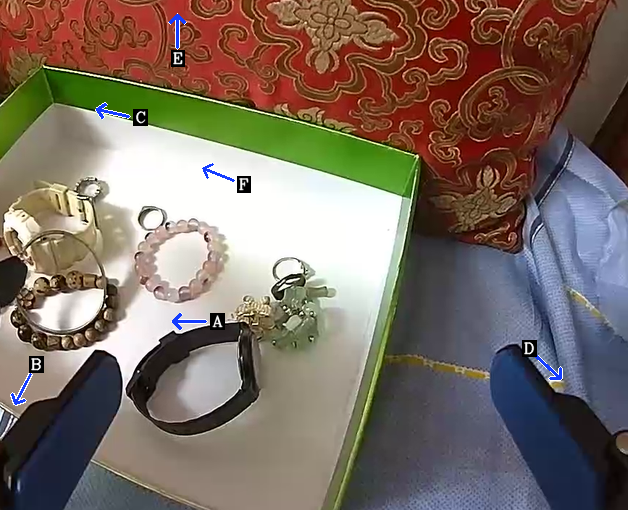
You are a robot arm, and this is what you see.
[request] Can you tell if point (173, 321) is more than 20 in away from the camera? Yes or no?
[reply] No.
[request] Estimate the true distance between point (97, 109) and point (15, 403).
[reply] 8.2 in.
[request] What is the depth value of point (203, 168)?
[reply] 11.5 in.
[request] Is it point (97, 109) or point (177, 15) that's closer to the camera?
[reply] Point (177, 15).
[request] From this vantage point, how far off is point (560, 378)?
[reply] 9.3 in.
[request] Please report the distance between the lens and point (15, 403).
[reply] 8.1 in.
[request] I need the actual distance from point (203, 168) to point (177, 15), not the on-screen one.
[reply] 4.3 in.
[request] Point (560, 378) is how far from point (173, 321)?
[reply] 9.3 in.
